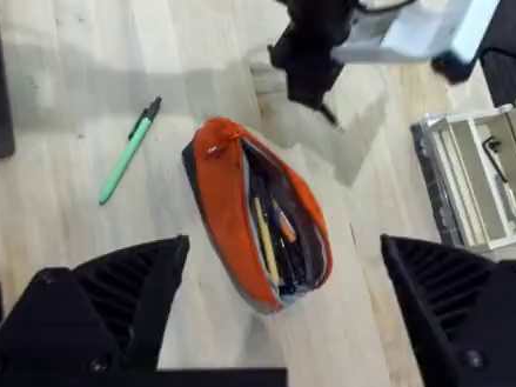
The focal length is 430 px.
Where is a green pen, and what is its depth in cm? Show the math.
Pixel: (141, 127)
Opposite edges: (99, 203), (158, 96)
Apparent size = √((158 − 99)² + (203 − 96)²) = 122 px
Physical size ≈ 15.0 cm
Depth = focal length × physical size / apparent size = 430 × 15.0 / 122 = 52.9 cm
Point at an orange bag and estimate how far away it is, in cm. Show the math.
Pixel: (259, 207)
Opposite edges: (210, 120), (303, 294)
Apparent size = √((303 − 210)² + (294 − 120)²) = 197 px
Physical size ≈ 22.1 cm
Depth = focal length × physical size / apparent size = 430 × 22.1 / 197 = 48.2 cm
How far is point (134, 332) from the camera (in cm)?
12.2
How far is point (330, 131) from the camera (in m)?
0.601
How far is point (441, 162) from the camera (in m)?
0.595
